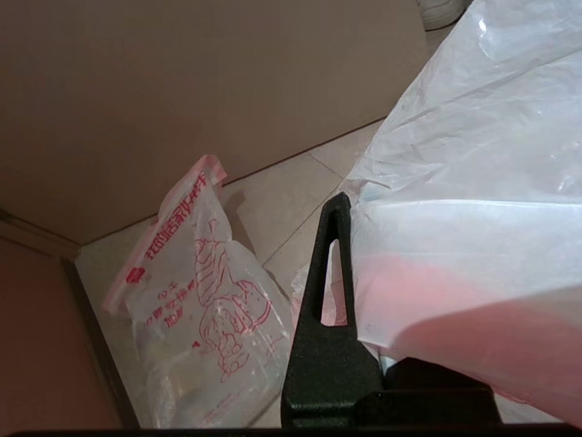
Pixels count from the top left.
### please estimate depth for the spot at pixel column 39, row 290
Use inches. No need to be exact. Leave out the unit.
36

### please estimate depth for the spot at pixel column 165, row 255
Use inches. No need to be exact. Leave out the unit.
31

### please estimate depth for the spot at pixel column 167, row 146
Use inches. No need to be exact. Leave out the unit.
34

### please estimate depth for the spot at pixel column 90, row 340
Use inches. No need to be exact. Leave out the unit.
36

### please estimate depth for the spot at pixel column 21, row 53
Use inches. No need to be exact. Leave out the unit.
26

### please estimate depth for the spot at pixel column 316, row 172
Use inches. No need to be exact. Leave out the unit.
34

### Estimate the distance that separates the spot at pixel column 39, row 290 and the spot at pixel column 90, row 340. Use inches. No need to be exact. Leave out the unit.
6

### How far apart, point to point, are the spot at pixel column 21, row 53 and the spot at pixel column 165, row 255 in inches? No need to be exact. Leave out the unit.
16

